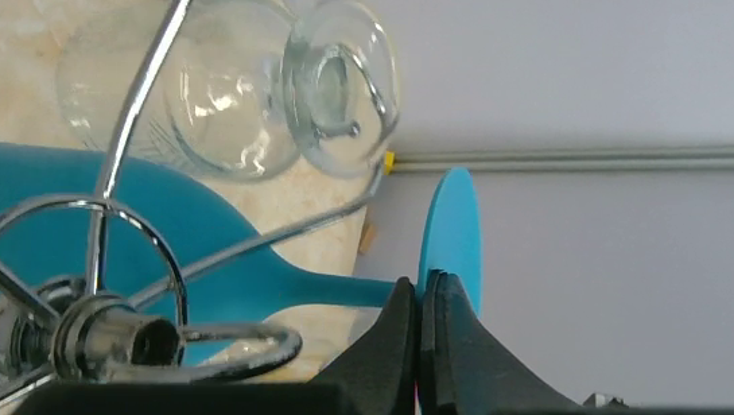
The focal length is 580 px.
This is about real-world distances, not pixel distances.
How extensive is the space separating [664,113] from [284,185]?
1.745 ft

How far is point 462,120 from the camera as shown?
0.899 meters

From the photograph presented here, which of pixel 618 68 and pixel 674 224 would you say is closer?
pixel 618 68

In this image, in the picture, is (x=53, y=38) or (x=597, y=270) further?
(x=597, y=270)

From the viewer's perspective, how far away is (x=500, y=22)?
69.5 centimetres

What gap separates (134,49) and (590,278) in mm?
662

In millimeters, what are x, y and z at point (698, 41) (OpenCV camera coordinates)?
(391, -197, 647)

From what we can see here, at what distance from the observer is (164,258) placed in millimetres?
176

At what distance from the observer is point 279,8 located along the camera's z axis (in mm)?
717

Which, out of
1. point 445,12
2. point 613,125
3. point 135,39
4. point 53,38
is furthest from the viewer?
point 613,125

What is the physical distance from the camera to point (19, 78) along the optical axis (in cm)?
44.9

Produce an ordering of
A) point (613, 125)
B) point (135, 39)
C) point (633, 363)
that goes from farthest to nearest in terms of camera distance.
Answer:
1. point (613, 125)
2. point (633, 363)
3. point (135, 39)

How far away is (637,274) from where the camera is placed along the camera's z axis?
0.809 meters

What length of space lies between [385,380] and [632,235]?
2.799ft

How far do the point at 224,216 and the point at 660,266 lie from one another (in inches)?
30.34

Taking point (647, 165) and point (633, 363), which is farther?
point (647, 165)

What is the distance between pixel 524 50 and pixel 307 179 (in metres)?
0.333

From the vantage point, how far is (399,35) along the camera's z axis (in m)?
0.756

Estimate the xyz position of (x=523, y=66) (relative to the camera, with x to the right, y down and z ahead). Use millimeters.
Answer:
(208, -187, 756)

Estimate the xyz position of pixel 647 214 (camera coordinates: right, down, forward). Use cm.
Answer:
(42.3, 1.1, 83.9)

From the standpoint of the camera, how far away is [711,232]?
0.790 m

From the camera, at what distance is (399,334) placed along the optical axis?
9.9 cm

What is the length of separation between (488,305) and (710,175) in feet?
1.273
